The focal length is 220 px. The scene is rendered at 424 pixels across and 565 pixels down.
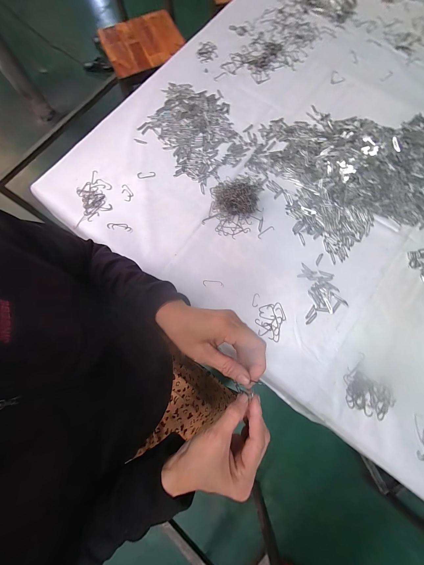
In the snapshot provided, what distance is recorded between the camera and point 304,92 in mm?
594

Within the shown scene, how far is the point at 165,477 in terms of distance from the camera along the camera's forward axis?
24.0 centimetres

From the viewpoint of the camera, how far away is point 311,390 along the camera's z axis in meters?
0.419

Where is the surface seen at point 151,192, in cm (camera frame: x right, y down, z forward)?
(-14.5, -21.6, 52.9)

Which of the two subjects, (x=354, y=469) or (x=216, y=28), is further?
(x=354, y=469)

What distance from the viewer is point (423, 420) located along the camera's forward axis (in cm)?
40.4

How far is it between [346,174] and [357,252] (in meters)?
0.186

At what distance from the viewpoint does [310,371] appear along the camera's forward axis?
1.396 feet

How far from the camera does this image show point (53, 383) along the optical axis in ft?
0.741

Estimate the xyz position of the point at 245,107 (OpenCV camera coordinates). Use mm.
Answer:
(89, -464, 589)

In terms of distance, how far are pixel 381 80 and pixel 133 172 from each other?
71.3 centimetres

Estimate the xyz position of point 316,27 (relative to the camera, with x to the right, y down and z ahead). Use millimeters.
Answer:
(313, -761, 663)

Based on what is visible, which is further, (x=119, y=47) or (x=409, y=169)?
(x=119, y=47)

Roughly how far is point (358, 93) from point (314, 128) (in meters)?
0.179

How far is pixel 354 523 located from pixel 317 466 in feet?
0.704

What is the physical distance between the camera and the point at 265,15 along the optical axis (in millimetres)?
672

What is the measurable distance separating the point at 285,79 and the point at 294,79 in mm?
23

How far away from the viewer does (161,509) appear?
248mm

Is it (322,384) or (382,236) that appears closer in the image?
(322,384)

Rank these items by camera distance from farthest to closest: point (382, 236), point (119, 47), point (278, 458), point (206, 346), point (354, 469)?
point (278, 458) → point (354, 469) → point (119, 47) → point (382, 236) → point (206, 346)

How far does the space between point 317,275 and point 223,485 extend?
15.72 inches

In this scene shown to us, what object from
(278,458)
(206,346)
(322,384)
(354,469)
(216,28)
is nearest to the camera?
(206,346)

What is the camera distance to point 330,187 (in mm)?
514
